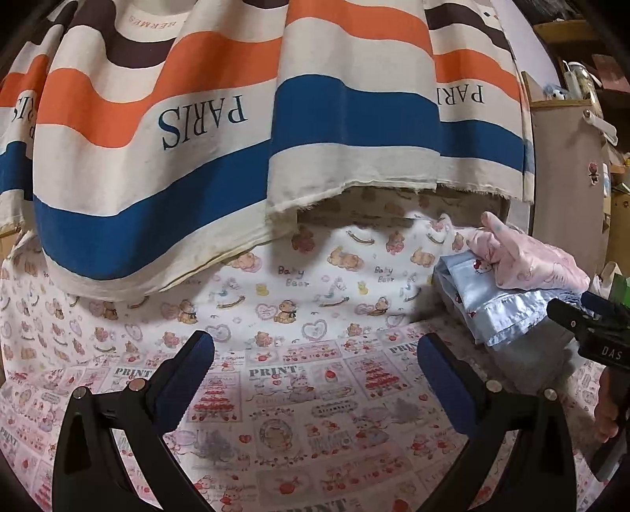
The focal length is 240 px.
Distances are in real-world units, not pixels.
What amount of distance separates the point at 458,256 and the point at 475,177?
0.498ft

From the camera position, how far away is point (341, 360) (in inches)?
10.61

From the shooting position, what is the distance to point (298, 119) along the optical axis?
16.5cm

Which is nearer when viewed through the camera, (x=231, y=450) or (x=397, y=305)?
(x=231, y=450)

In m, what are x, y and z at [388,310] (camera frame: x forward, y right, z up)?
(0.338, 0.110, -0.070)

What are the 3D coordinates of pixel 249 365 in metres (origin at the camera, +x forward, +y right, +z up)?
(0.254, -0.074, -0.118)

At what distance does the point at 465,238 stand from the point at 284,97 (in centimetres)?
34.8

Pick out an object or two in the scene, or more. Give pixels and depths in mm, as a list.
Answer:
- striped cloth (236, 118): 222 mm

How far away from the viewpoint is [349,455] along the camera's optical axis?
0.145m

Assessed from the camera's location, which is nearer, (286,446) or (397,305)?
(286,446)

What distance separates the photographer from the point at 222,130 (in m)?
0.215

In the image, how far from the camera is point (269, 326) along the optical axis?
0.308 metres

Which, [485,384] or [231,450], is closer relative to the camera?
[485,384]

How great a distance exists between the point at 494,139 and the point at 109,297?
54.4 centimetres

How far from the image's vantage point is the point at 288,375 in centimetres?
24.4

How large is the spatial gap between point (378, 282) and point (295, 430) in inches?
8.71

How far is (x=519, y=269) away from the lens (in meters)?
0.177

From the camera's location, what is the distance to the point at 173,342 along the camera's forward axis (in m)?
0.275
